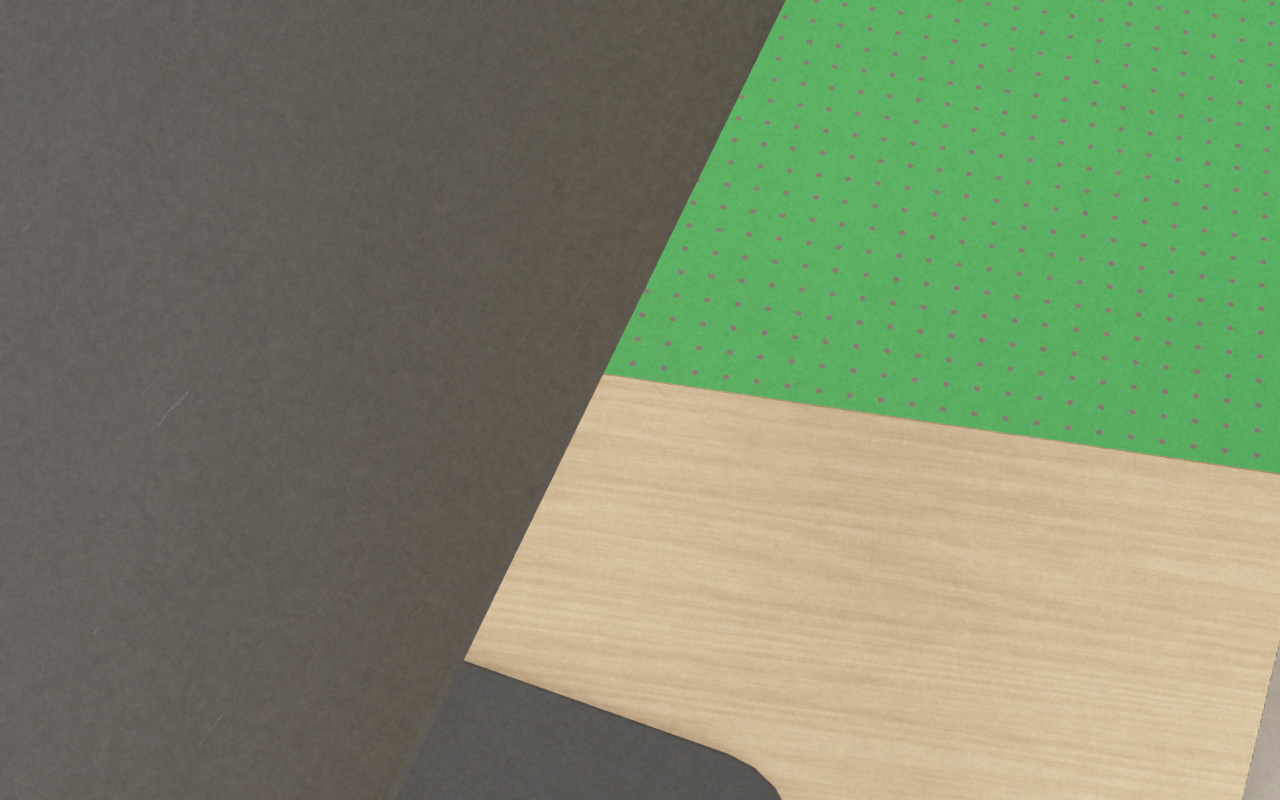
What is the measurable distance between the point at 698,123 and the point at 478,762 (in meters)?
0.17

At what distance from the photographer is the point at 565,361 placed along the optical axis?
2.396 feet

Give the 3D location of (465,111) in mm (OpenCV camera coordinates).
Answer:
(-32, -53, 571)

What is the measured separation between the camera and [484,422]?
66.9cm

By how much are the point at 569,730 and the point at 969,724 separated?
0.11 metres

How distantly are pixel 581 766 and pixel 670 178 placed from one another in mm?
155

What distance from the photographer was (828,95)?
1.94 m

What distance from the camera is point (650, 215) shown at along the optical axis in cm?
77.3

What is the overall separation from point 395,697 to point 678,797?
5.98 inches

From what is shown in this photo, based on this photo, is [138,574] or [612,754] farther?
[612,754]

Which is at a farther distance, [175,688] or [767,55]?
[767,55]

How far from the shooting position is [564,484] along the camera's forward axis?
34.41 inches

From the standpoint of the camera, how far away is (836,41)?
196.4cm

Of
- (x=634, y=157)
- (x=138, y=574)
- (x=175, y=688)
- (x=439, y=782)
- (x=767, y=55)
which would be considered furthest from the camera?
(x=767, y=55)

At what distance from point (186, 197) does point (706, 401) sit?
0.46 m

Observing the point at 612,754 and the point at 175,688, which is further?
the point at 612,754

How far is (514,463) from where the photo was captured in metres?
0.71

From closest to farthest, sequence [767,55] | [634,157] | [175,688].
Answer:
[175,688] < [634,157] < [767,55]

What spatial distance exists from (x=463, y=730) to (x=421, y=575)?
0.534ft

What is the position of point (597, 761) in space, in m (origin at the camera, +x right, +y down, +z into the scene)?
(-0.011, 0.094, 0.810)

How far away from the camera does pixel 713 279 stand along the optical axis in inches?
72.62

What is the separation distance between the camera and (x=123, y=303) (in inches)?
16.93

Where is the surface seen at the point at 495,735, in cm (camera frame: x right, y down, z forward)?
(-3.8, 8.8, 81.3)
